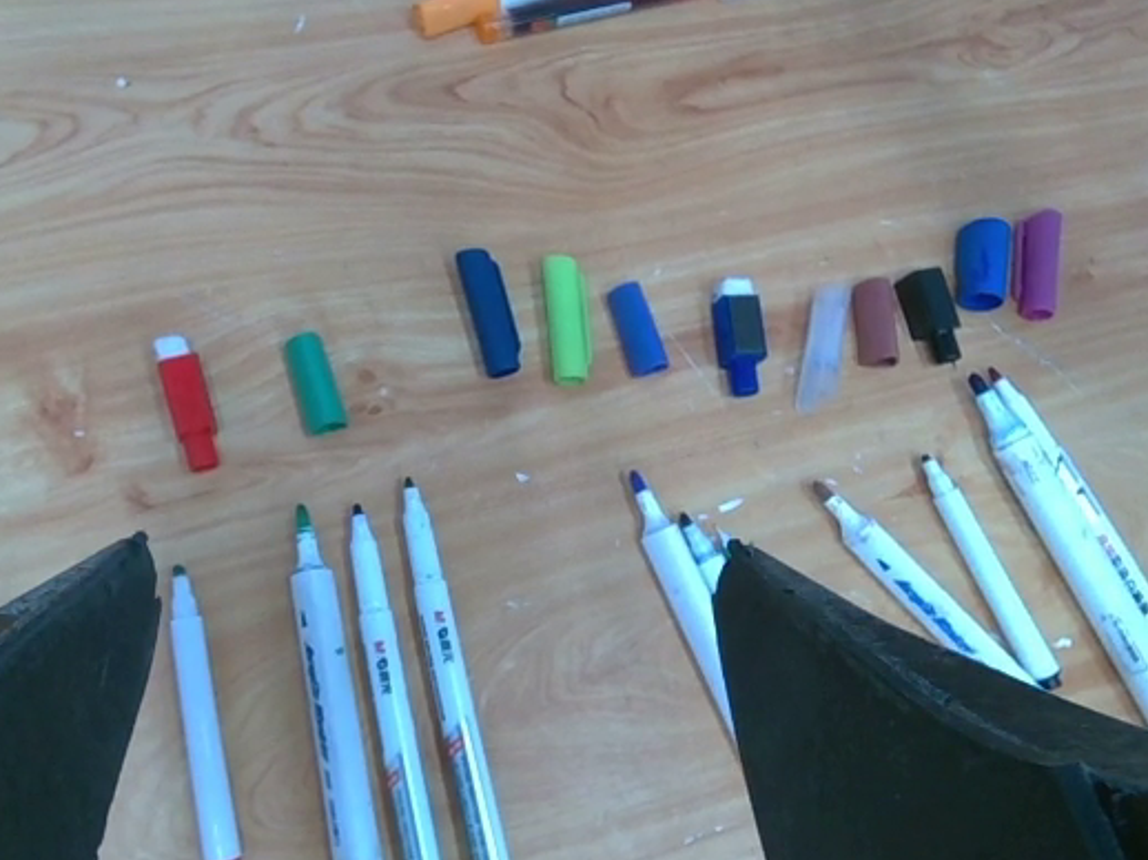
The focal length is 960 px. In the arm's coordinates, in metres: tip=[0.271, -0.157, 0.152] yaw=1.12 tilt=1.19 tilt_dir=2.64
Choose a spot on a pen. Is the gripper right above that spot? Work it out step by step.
Pen: pixel (406, 787)
Where the gripper would land: (368, 647)
Offset right in the image: about 0.013 m
Offset up in the image: about -0.038 m
Image right, in the arm's axes = (cos(yaw), sin(yaw)) = (cos(1.12), sin(1.12)) = (0.436, 0.900)
Image up, in the arm's axes = (-sin(yaw), cos(yaw)) = (-0.900, 0.436)
Move = offset right * image right + offset up * image up = 0.013 * (0.436, 0.900) + (-0.038) * (-0.900, 0.436) = (0.040, -0.005) m
New position = tip + move = (0.271, -0.157) + (0.040, -0.005) = (0.311, -0.162) m
Distance to move = sqrt(0.040^2 + (-0.005)^2) = 0.040 m
Lined up (within 0.02 m)? 0.040 >= 0.02, so no
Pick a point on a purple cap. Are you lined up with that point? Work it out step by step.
Purple cap: pixel (1040, 231)
Where the gripper would land: (368, 647)
Offset right in the image: about 0.242 m
Offset up in the image: about 0.157 m
Image right, in the arm's axes = (cos(yaw), sin(yaw)) = (cos(1.12), sin(1.12)) = (0.436, 0.900)
Image up, in the arm's axes = (-sin(yaw), cos(yaw)) = (-0.900, 0.436)
Move = offset right * image right + offset up * image up = 0.242 * (0.436, 0.900) + 0.157 * (-0.900, 0.436) = (-0.036, 0.286) m
New position = tip + move = (0.271, -0.157) + (-0.036, 0.286) = (0.235, 0.129) m
Distance to move = sqrt((-0.036)^2 + 0.286^2) = 0.288 m
Lined up (within 0.02 m)? 0.288 >= 0.02, so no
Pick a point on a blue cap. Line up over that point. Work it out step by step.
Blue cap: pixel (634, 326)
Where the gripper would land: (368, 647)
Offset right in the image: about 0.084 m
Offset up in the image: about 0.105 m
Image right, in the arm's axes = (cos(yaw), sin(yaw)) = (cos(1.12), sin(1.12)) = (0.436, 0.900)
Image up, in the arm's axes = (-sin(yaw), cos(yaw)) = (-0.900, 0.436)
Move = offset right * image right + offset up * image up = 0.084 * (0.436, 0.900) + 0.105 * (-0.900, 0.436) = (-0.058, 0.121) m
New position = tip + move = (0.271, -0.157) + (-0.058, 0.121) = (0.213, -0.036) m
Distance to move = sqrt((-0.058)^2 + 0.121^2) = 0.134 m
Lined up before moving (within 0.02 m)? 0.134 >= 0.02, so no
